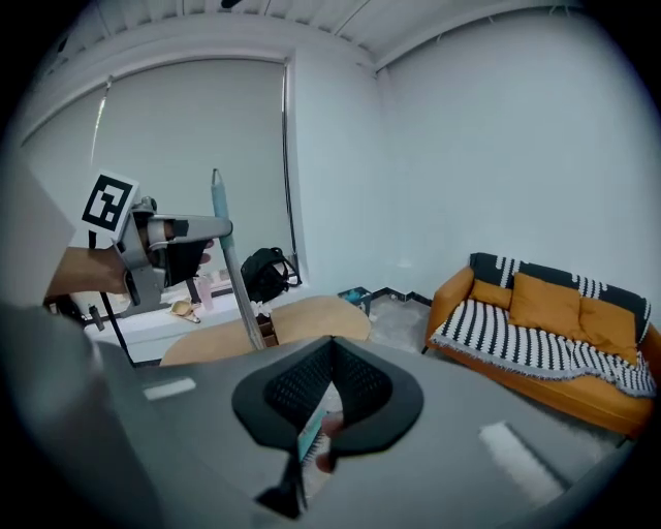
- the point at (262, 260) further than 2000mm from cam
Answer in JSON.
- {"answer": false}
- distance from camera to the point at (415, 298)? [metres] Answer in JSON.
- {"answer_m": 1.597}
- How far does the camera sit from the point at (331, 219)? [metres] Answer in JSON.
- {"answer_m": 1.220}
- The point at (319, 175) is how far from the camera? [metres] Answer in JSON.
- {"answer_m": 1.092}
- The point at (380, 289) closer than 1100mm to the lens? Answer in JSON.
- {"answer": false}
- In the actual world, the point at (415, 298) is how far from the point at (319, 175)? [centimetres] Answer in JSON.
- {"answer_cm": 155.5}
